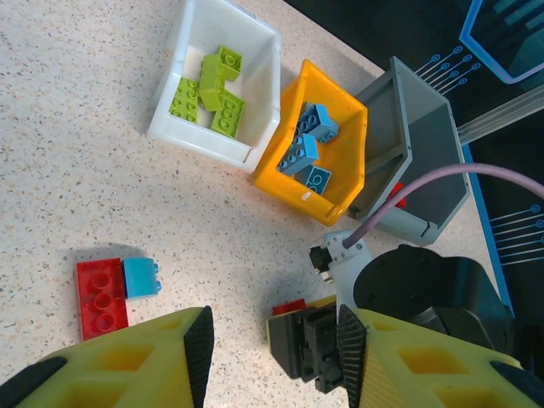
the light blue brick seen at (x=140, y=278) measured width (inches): 1.1
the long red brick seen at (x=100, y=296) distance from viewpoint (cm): 25.4
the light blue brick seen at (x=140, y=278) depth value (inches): 10.6
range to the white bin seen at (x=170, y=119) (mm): 317
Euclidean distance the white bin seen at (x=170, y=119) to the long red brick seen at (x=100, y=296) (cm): 16.9
